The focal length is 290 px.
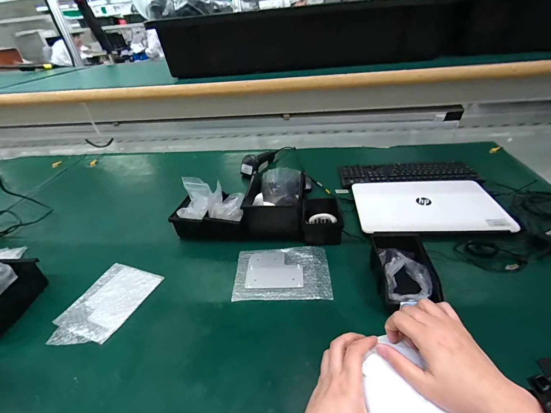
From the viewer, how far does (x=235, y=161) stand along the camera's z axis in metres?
1.263

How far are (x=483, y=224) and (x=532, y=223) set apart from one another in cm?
12.5

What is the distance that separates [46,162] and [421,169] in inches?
62.31

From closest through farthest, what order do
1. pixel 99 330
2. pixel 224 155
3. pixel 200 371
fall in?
pixel 200 371 < pixel 99 330 < pixel 224 155

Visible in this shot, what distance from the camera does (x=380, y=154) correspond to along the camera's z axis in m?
1.371

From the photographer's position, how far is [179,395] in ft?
1.606

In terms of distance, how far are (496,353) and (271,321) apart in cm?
62.9

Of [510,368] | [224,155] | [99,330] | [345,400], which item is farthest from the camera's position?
[224,155]

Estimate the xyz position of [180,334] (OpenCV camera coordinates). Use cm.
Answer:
(-19.1, 25.7, 57.2)

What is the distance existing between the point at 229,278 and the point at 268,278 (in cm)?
9.4

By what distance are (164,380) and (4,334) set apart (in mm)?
390

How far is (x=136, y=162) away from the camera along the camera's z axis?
1.249 meters

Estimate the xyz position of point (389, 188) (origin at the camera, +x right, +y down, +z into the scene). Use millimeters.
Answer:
(349, -55, 875)

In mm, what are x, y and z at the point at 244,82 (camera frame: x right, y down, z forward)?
(-44, -175, 403)

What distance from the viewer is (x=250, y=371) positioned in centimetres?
50.2

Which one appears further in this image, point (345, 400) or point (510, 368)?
point (510, 368)

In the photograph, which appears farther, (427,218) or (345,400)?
(427,218)

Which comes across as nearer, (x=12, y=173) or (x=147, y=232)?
(x=147, y=232)

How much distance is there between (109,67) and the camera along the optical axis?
1001 mm

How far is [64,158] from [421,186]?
1.535 metres

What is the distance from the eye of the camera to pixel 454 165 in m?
0.995

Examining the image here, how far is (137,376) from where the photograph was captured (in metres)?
0.515

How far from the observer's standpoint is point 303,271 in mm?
680
